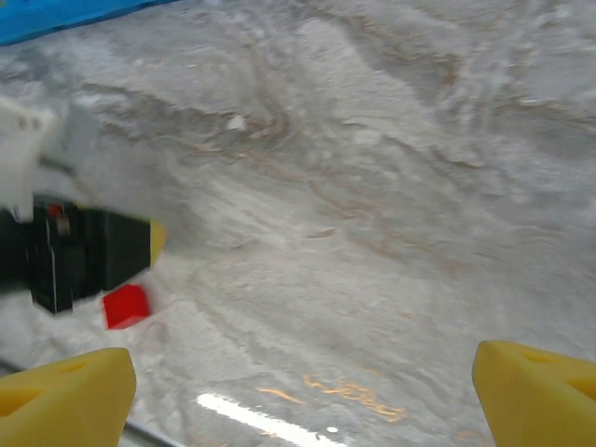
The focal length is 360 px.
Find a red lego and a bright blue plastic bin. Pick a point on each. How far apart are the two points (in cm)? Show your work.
Red lego: at (125, 304), depth ≈ 32.9 cm
Bright blue plastic bin: at (25, 19), depth ≈ 46.8 cm
Gap across the image ≈ 39.2 cm
Depth gap = 46.8 - 32.9 = 13.9 cm
Straight-line distance = √(gap across the image² + depth gap²) = √(39.2² + 13.9²) = 41.6 cm
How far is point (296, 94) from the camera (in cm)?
34.8
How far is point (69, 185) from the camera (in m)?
0.424
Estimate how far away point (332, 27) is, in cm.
35.4
